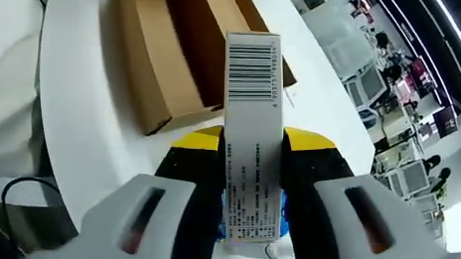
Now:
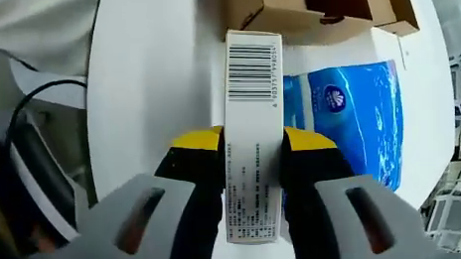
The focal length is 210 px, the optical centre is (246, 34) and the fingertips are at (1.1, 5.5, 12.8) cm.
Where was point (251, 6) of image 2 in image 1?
[159, 110]
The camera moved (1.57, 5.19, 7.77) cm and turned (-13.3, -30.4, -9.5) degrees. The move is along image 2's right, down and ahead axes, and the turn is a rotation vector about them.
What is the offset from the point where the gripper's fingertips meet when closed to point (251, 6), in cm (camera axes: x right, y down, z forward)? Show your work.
In image 1: (159, 110)
Lens distortion: too large to triangulate
Estimated depth: about 17.8 cm
Right of the camera = (x - centre x) * depth / focal length = (251 - 246) * 17.8 / 210 = 0.4 cm
Down from the camera = (y - centre y) * depth / focal length = (6 - 34) * 17.8 / 210 = -2.4 cm
Offset = (right, down, depth) - fingertips = (0.4, -2.4, 17.8) - (1.1, 5.5, 12.8) = (-0.7, -7.9, 5.0) cm
Between the fingers? no
